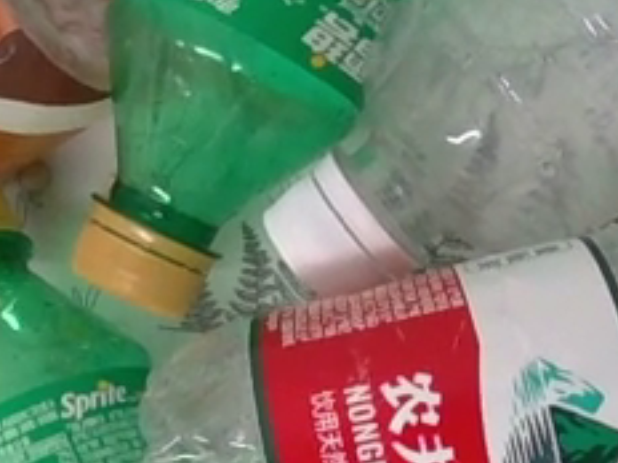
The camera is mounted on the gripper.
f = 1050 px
[request] If one sentence says the yellow cap at pixel [126, 259] is not left of centre and another says the yellow cap at pixel [126, 259] is not right of centre, which sentence is wrong, the second or the first?
A: the first B: the second
[reply] A
[request] Mirror this picture across its vertical midline: is the yellow cap at pixel [126, 259] now right or left of centre?
A: right B: left
[reply] A
